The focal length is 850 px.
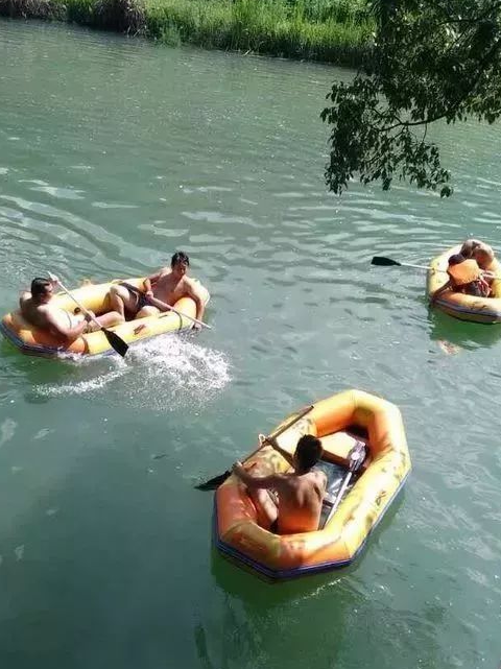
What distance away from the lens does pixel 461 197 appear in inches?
598

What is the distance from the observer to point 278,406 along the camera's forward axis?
7736mm

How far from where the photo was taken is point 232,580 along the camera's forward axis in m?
5.58

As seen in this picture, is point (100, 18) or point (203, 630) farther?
point (100, 18)

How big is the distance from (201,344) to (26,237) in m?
3.24

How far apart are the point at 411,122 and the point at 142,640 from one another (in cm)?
373

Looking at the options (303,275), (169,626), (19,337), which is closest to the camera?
(169,626)

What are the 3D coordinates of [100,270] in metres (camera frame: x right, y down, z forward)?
(-1.78, -0.75, 10.07)

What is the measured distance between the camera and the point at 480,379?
29.3ft

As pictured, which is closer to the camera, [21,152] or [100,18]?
[21,152]

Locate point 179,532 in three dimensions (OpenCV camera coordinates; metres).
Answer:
(-0.51, 1.41, 5.98)

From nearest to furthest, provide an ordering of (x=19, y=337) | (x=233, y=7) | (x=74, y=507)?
(x=74, y=507), (x=19, y=337), (x=233, y=7)

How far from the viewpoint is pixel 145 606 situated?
5262 millimetres

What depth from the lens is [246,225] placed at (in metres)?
12.2

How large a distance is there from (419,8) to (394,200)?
9.35 metres

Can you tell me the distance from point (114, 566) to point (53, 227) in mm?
6453

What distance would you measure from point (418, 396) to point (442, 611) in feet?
9.93

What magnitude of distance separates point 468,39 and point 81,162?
9415mm

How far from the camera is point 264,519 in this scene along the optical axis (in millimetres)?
5844

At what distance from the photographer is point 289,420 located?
6876 mm

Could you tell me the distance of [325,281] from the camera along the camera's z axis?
10668 millimetres

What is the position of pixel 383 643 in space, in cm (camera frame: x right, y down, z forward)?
(83, 192, 525)

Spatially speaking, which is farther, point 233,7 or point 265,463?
point 233,7
